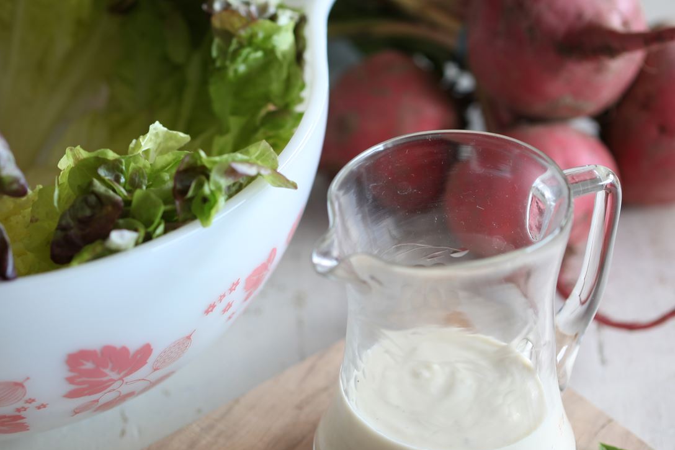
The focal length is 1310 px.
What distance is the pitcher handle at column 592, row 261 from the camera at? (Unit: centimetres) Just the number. 36.0
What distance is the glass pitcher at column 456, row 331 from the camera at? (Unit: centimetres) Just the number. 34.4
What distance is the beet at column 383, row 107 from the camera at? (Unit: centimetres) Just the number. 48.1
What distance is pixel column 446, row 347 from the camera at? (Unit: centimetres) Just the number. 35.1
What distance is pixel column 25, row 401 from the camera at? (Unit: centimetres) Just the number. 33.8
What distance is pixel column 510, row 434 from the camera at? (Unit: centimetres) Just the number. 34.0
